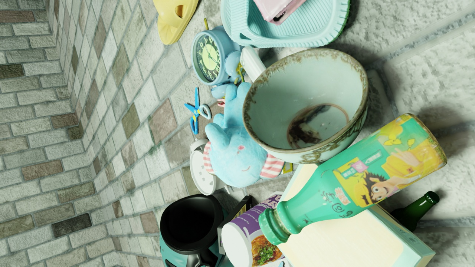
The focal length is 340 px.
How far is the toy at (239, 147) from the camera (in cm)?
57.6
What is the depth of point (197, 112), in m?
0.824
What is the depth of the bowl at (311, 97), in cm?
44.9
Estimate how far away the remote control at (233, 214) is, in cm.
67.0
